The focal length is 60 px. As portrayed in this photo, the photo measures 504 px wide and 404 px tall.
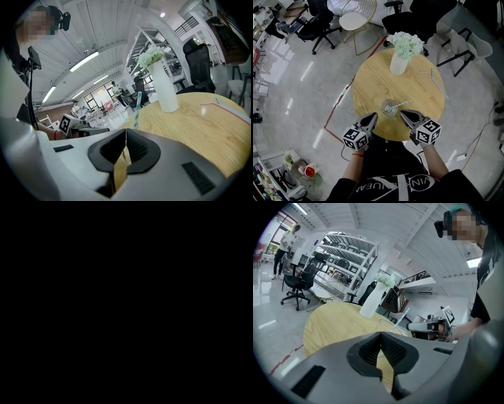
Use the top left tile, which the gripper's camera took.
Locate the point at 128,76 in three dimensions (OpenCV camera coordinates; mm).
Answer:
(175, -1872, 4489)

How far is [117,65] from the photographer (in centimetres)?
379.7

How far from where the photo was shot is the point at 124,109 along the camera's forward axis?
3522 millimetres

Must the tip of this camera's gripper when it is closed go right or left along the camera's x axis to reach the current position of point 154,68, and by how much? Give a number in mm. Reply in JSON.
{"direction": "right", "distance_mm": 125}

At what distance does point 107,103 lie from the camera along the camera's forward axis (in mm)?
4489

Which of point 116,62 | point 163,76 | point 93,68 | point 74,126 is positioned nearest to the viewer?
point 74,126

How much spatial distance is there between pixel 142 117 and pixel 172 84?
239mm

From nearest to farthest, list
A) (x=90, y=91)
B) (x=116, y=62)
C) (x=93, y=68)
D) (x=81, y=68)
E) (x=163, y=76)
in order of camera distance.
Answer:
(x=163, y=76), (x=81, y=68), (x=93, y=68), (x=116, y=62), (x=90, y=91)

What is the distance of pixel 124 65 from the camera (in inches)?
152.86

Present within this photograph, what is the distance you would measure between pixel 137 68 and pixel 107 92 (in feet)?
9.834

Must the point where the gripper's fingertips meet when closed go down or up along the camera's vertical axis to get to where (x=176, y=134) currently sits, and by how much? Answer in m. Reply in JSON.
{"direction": "down", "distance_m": 0.059}

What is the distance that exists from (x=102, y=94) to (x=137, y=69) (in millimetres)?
3162

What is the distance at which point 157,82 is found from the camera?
23.9cm

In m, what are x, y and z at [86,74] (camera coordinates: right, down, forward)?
(-2.366, -1.517, 3.018)

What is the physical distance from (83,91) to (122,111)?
334.3 cm

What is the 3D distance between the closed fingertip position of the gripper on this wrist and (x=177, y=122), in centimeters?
21.8

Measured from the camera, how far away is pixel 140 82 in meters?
1.732

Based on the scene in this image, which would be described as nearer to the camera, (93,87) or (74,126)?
(74,126)

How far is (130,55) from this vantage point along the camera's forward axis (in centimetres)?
171.5

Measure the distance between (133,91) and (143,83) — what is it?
336.9 centimetres

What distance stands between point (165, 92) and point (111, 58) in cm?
368.6

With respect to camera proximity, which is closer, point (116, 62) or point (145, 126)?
point (145, 126)

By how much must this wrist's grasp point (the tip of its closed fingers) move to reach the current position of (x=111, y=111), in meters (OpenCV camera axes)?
(-1.073, 0.833, 4.255)

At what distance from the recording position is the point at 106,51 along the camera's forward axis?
2194 mm

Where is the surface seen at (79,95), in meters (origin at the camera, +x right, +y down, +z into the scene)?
(-3.665, -0.345, 3.922)

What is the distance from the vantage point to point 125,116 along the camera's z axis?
2.505 meters
